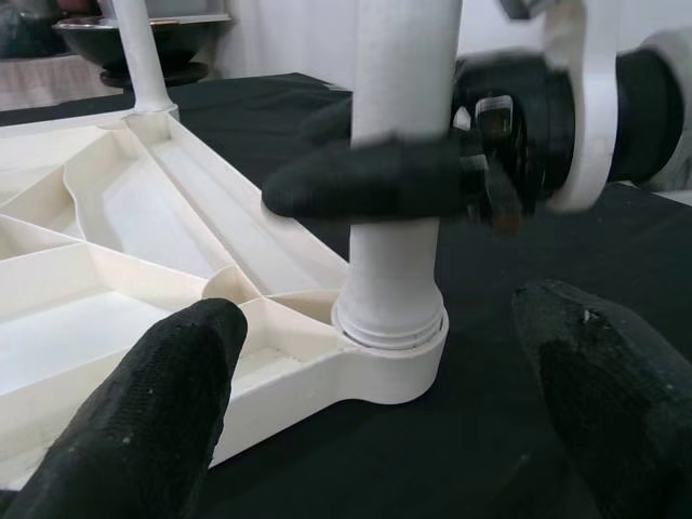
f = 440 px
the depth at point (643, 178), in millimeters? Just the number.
145
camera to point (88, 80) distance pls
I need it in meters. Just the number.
1.059
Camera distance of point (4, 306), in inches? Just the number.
9.4
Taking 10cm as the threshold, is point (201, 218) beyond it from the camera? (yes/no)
yes
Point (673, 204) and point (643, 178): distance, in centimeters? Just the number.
29.9
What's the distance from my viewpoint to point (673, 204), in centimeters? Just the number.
38.0
